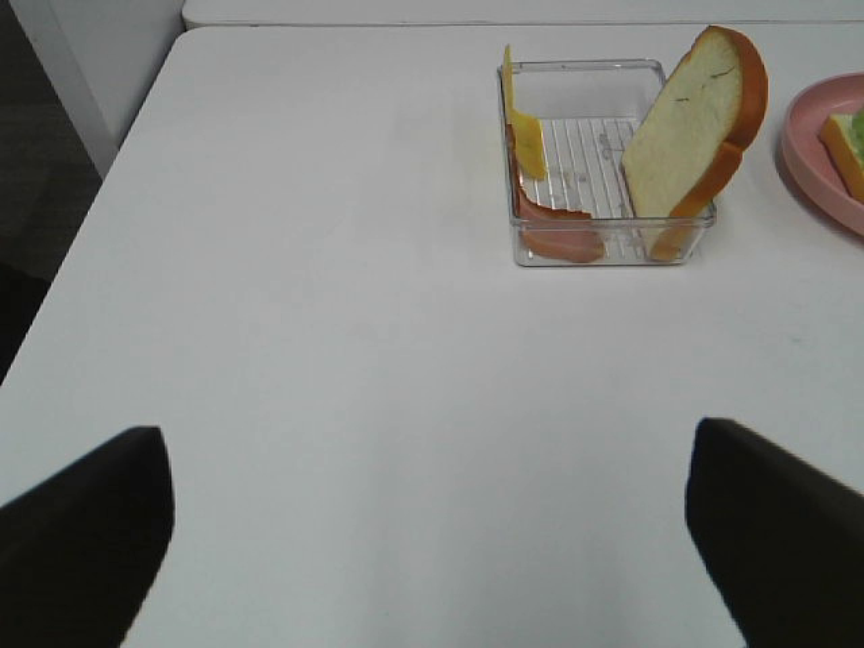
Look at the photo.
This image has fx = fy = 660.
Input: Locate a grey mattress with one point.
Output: I can't spot any grey mattress.
